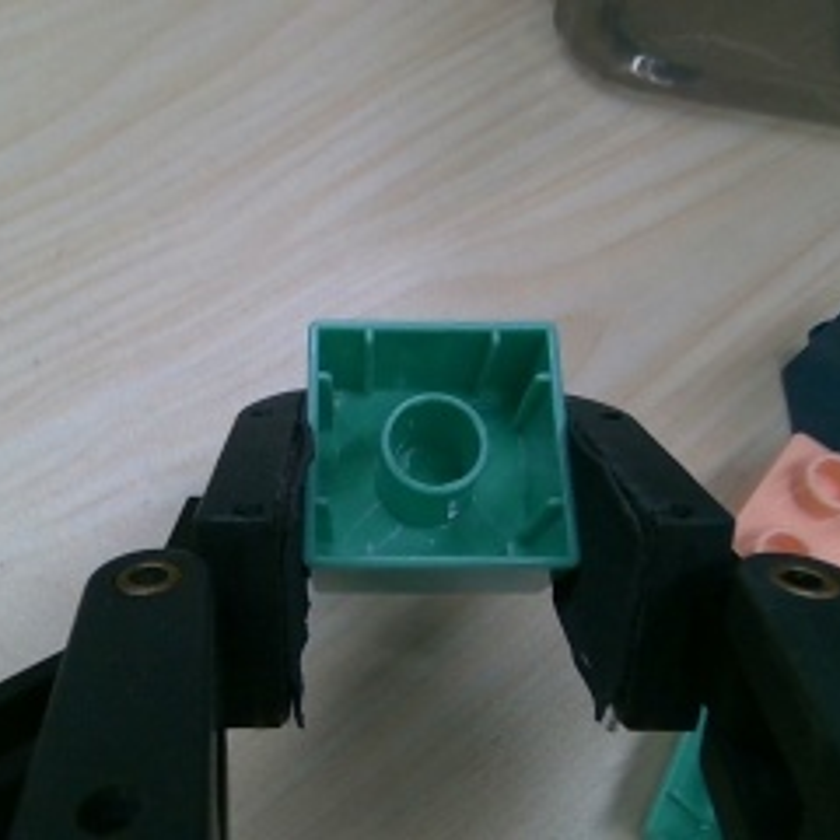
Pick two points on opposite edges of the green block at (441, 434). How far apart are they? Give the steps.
Real size ≈ 3.4 cm
Opposite edges: (441, 323), (441, 589)
Apparent size = 589 - 323 = 266 px
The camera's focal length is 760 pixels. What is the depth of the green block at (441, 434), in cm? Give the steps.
Depth = focal length * real size / apparent size = 760 * 3.4 / 266 = 9.7 cm
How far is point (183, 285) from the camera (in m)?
0.162
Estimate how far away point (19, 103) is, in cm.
18.6
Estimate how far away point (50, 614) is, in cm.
13.3
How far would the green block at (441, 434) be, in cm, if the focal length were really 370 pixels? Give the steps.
Depth = focal length * real size / apparent size = 370 * 3.4 / 266 = 4.7 cm
